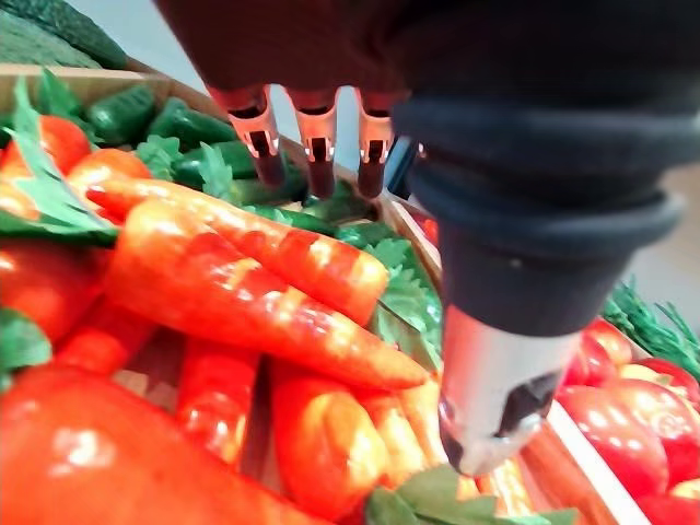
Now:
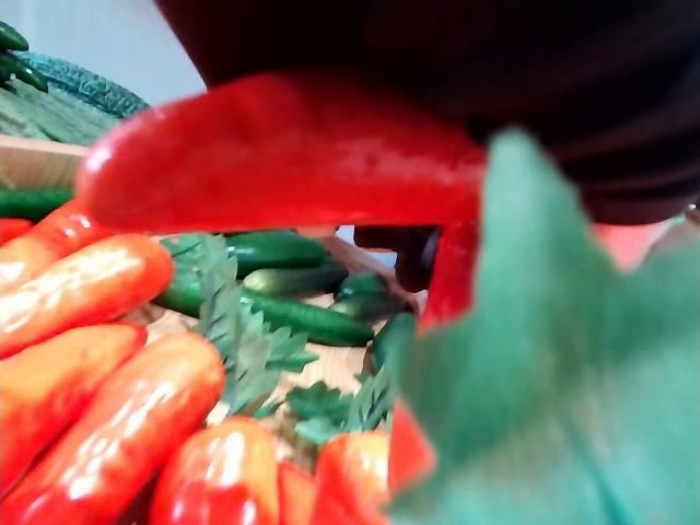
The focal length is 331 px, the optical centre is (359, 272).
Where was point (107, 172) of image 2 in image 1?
moved
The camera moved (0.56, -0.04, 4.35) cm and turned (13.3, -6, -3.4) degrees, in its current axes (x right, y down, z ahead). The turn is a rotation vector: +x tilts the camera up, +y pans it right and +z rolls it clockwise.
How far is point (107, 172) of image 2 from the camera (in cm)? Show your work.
Same point in image 1: it moved, so can't triangulate
Estimated depth ≈ 4.4 cm
